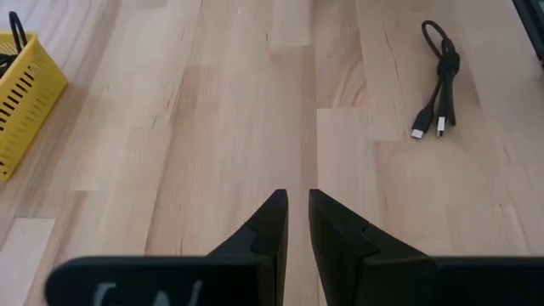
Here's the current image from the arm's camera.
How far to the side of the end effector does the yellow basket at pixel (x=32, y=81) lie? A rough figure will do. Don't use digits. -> Left by twenty-five centimetres
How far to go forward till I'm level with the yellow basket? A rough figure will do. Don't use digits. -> Eighteen centimetres
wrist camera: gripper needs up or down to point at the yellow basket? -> Up
